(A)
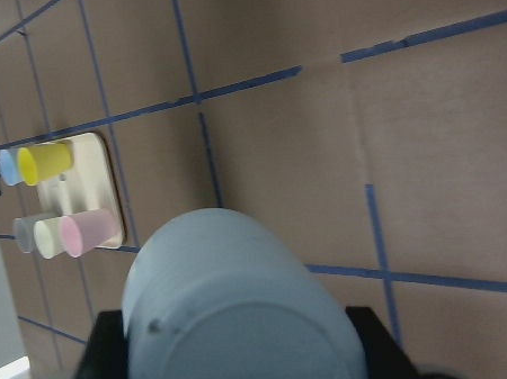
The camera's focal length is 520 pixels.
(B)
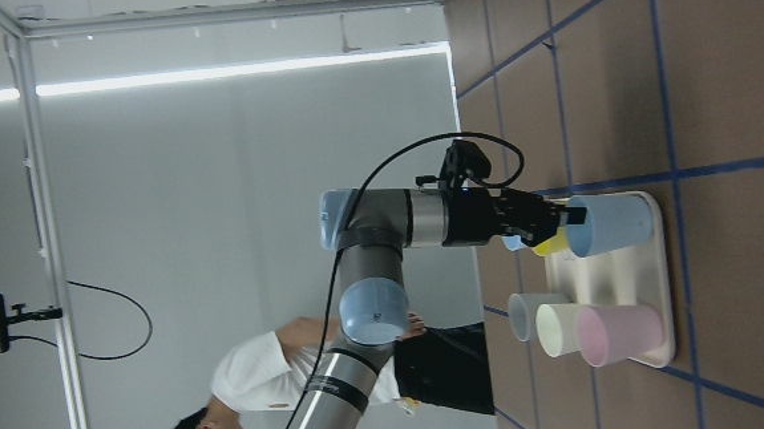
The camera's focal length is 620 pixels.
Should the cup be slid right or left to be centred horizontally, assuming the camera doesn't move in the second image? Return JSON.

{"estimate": "left"}

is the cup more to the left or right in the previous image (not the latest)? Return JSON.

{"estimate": "left"}

